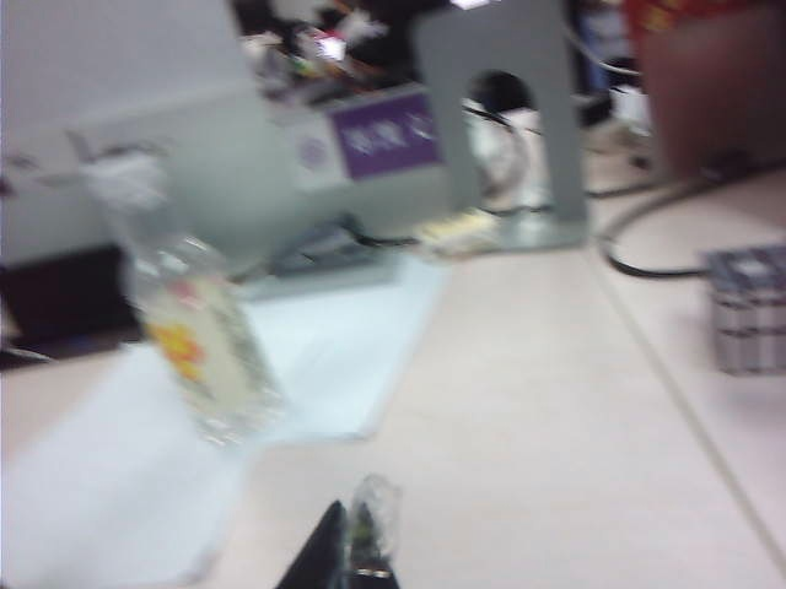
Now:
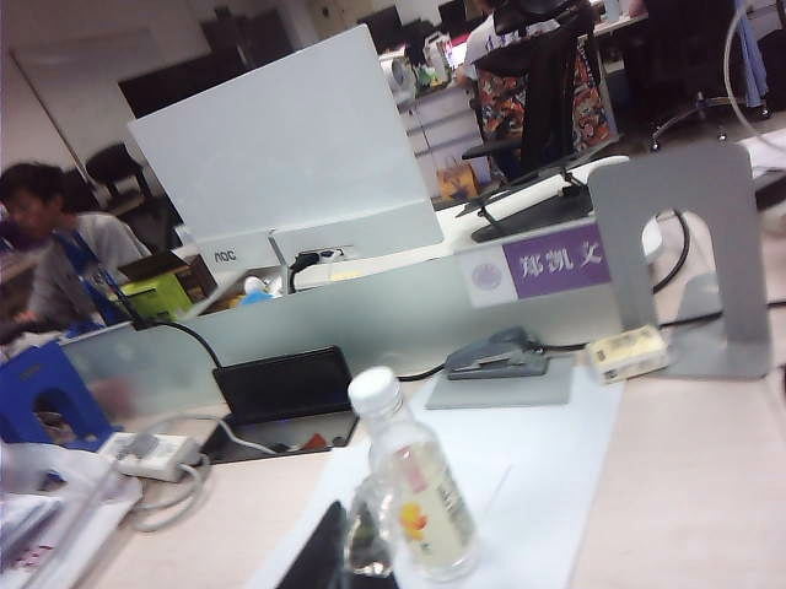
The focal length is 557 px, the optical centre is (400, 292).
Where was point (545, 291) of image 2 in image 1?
[376, 173]
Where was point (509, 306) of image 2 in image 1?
[337, 193]
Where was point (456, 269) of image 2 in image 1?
[280, 146]
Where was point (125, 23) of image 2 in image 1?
out of view
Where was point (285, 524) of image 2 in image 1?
[45, 420]
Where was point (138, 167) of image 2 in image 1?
out of view
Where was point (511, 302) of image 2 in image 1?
[340, 187]
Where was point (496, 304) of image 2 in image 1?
[324, 189]
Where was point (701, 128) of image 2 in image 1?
hidden
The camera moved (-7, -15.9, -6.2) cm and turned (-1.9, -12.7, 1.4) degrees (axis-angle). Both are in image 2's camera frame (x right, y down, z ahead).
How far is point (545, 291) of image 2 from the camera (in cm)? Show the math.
Match in image 1: (376, 173)
Lens distortion: small
With the camera's turn undone = (376, 173) rotated by (1.9, 12.7, -1.4) degrees = (498, 151)
Disparity in y = 151 - 291 = -140 px
Pixels from centre = 151 - 292 = -141 px
Depth = (focal length * move down - pixels from centre * move ahead) / disparity = (557 * (-15.9) - (-141) * (-6.2)) / (-140) = (-8856.3 - 874.2) / (-140) = -9730.5 / (-140) = 69.5 cm
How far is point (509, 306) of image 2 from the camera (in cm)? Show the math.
Match in image 1: (337, 193)
Lens distortion: small
With the camera's turn undone = (337, 193) rotated by (1.9, 12.7, -1.4) degrees = (458, 174)
Disparity in y = 174 - 306 = -132 px
Pixels from centre = 174 - 292 = -118 px
Depth = (focal length * move down - pixels from centre * move ahead) / disparity = (557 * (-15.9) - (-118) * (-6.2)) / (-132) = (-8856.3 - 731.6) / (-132) = -9587.9 / (-132) = 72.6 cm
